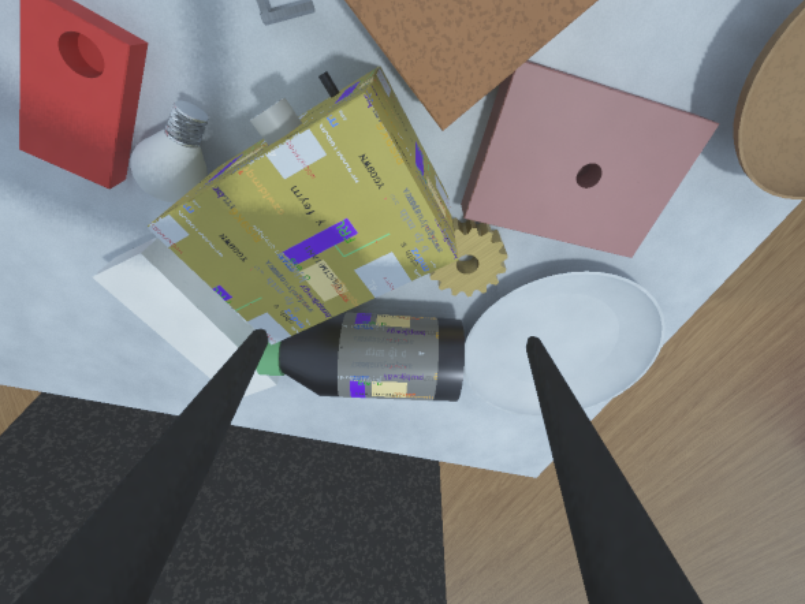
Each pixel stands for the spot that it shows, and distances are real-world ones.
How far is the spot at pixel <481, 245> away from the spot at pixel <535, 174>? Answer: 4.6 cm
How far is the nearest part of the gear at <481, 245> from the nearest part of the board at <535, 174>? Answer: 0.5 cm
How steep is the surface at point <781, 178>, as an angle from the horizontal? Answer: 52 degrees
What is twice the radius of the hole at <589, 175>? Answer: 1.2 cm
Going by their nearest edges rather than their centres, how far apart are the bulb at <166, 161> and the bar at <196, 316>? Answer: 3.5 cm
